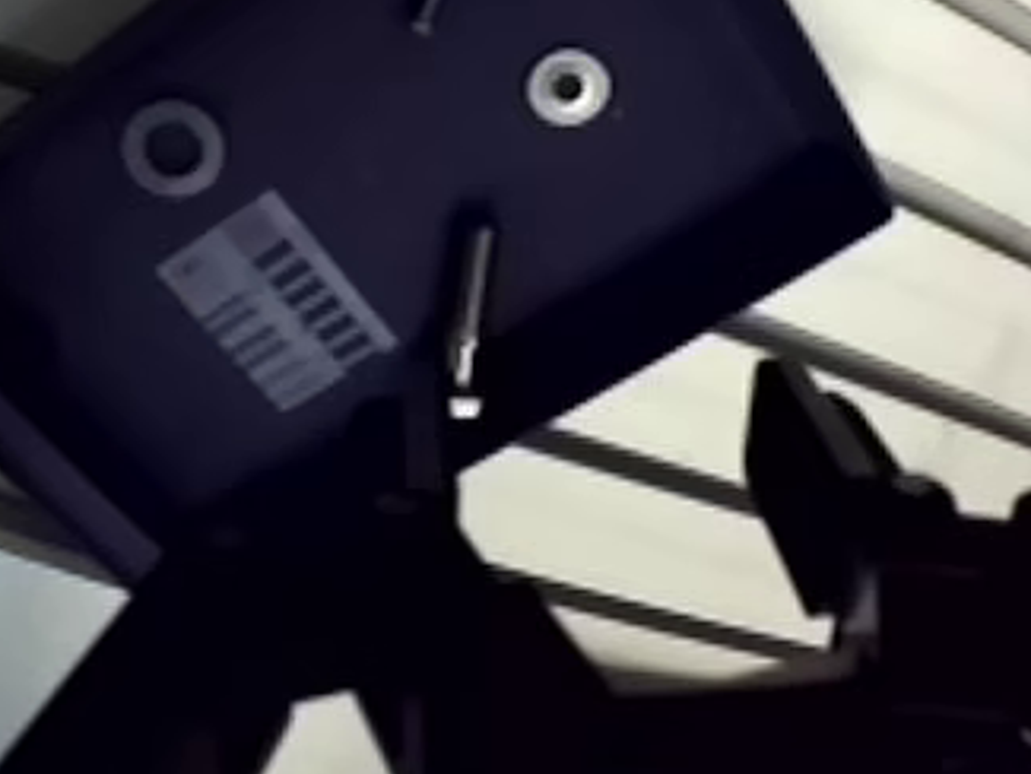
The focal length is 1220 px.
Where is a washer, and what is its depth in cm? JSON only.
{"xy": [169, 153], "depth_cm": 27.0}
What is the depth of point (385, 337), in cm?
29.4
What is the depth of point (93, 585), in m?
0.33
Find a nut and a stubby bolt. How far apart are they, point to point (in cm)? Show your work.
Nut: pixel (569, 84), depth ≈ 26.3 cm
Stubby bolt: pixel (467, 312), depth ≈ 27.9 cm
Difference in the image plane ≈ 5.5 cm
Depth difference = 27.9 - 26.3 = 1.6 cm
Total distance = sqrt(difference in the image plane^2 + depth difference^2) = sqrt(5.5^2 + 1.6^2) = 5.7 cm
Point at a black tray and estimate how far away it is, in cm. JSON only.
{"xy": [670, 58], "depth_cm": 26.0}
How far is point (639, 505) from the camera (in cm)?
32.9
